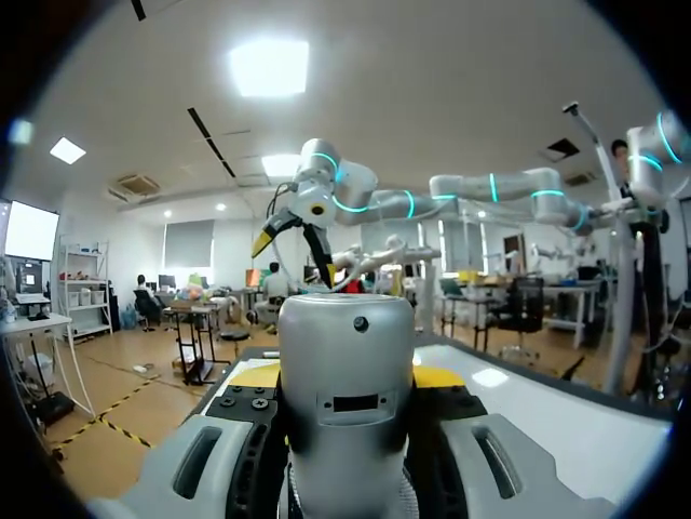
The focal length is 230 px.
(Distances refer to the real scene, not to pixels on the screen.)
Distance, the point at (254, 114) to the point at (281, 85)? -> The distance is about 1.8 feet.
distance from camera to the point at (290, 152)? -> Depth: 9.0 feet.
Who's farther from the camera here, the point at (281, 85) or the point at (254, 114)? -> The point at (254, 114) is the farther one.
